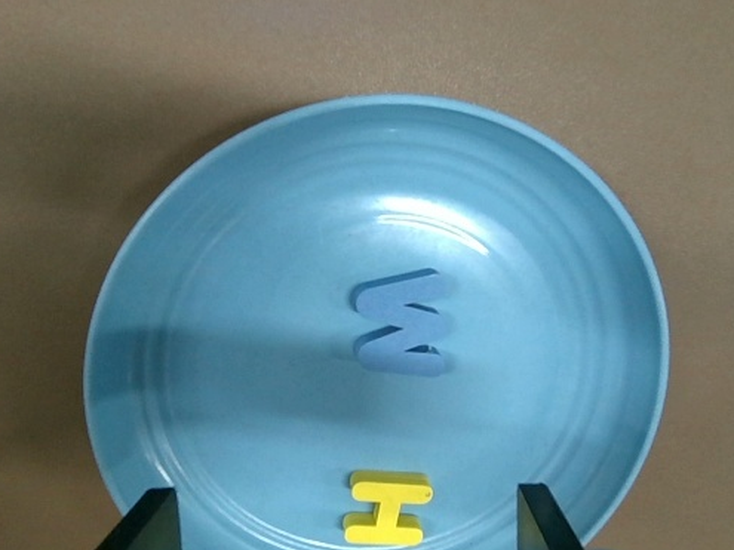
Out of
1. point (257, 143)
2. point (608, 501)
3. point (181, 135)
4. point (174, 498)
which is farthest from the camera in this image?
point (608, 501)

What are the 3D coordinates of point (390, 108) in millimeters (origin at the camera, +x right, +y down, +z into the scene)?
(7, -49, 170)

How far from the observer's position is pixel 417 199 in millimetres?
196

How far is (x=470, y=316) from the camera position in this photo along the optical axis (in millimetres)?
209

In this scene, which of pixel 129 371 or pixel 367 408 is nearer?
pixel 129 371

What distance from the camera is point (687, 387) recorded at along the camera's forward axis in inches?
9.09

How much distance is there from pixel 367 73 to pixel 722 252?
0.502ft

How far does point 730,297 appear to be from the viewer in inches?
8.77

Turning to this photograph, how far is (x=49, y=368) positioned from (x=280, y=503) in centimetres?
9.7

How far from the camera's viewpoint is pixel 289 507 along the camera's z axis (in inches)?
8.69

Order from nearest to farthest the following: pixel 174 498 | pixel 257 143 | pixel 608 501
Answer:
pixel 174 498 < pixel 257 143 < pixel 608 501

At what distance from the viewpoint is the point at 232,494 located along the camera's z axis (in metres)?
0.216

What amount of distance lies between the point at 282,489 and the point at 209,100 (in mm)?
143

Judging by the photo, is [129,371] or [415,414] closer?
[129,371]

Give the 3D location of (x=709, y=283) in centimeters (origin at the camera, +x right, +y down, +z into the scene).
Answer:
(13.5, 0.4, 22.0)

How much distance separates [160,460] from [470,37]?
0.592 feet

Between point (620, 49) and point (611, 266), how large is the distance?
7.5 cm

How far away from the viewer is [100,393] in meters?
0.183

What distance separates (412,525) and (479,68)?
172mm

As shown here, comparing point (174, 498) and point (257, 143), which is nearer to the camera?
point (174, 498)

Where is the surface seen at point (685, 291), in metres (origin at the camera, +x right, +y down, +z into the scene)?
(0.126, 0.006, 0.220)

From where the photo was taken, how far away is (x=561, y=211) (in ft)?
0.640

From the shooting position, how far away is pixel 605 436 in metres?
0.214
